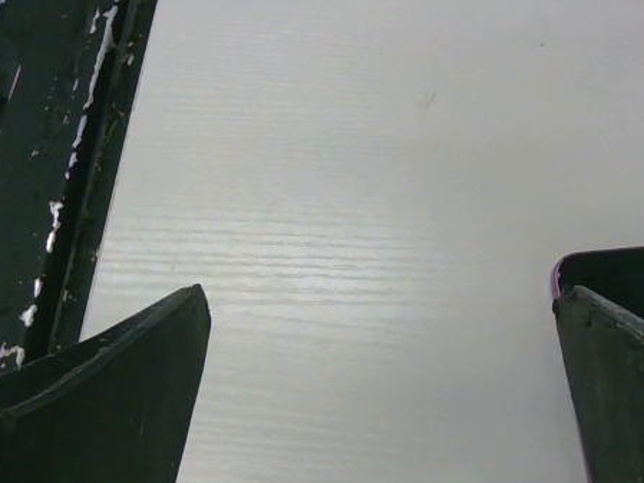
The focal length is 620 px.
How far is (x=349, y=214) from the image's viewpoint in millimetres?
282

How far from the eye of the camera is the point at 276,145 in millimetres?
297

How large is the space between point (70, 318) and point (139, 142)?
0.284 feet

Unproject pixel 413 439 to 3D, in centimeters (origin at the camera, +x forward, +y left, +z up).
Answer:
(24.6, -3.7, -7.9)

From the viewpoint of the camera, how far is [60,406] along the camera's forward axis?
0.087m

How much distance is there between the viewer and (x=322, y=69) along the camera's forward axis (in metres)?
0.311

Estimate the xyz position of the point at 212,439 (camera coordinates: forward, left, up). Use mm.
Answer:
(252, 42, -78)

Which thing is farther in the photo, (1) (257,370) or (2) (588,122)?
(2) (588,122)

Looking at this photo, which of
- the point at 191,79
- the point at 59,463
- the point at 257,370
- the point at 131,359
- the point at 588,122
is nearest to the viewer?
the point at 59,463

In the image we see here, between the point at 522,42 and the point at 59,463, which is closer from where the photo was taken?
the point at 59,463

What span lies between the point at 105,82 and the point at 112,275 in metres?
0.101

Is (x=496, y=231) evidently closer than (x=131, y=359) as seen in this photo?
No

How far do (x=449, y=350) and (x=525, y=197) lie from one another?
8.1cm

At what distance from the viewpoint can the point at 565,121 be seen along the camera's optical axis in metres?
0.292

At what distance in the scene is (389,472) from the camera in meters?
0.243

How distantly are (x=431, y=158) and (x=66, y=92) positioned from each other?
0.180 metres

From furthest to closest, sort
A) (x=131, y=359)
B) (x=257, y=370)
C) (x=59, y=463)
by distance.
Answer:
(x=257, y=370)
(x=131, y=359)
(x=59, y=463)

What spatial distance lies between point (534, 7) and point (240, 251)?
0.656ft

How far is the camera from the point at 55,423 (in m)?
0.086

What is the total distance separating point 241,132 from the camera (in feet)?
0.987

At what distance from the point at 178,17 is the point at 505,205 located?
19.3cm

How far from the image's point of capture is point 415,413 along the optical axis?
0.250m

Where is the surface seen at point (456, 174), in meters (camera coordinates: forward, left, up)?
(0.286, -0.064, 0.032)
